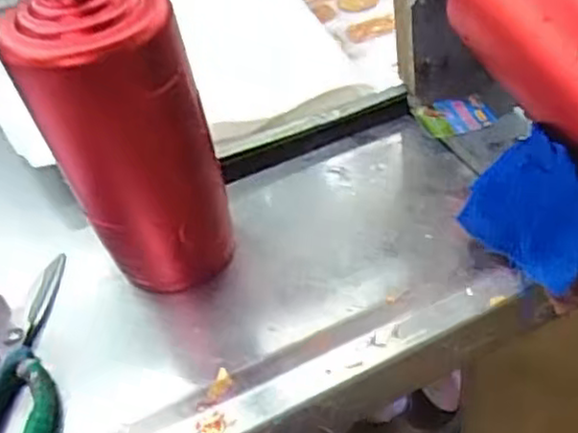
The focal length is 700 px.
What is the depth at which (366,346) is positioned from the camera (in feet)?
1.292

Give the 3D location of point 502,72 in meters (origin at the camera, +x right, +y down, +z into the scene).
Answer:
(0.136, -0.092, 0.443)

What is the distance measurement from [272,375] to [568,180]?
0.201 m

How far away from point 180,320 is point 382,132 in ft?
0.706

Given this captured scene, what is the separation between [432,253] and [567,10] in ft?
0.549

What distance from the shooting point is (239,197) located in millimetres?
509

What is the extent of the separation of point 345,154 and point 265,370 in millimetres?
199

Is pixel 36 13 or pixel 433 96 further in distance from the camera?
pixel 433 96

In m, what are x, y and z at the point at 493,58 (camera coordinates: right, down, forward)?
(0.132, -0.102, 0.450)

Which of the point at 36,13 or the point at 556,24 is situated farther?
the point at 556,24

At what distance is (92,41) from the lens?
13.72 inches

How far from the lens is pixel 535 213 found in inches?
15.40

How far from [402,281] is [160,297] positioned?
15.4 cm

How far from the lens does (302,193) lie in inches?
19.94

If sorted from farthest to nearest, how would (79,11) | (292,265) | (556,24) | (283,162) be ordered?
(283,162) → (292,265) → (556,24) → (79,11)

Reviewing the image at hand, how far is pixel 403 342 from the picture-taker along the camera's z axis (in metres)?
0.396

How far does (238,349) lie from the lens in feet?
1.375

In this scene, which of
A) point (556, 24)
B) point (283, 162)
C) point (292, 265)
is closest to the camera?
point (556, 24)

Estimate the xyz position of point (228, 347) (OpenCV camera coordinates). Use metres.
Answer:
(-0.035, 0.078, 0.420)

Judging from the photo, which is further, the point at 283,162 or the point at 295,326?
the point at 283,162

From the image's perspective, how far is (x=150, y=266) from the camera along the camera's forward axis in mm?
441

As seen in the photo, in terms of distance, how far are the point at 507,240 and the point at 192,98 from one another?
0.195 metres

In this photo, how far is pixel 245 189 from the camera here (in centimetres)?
51.5
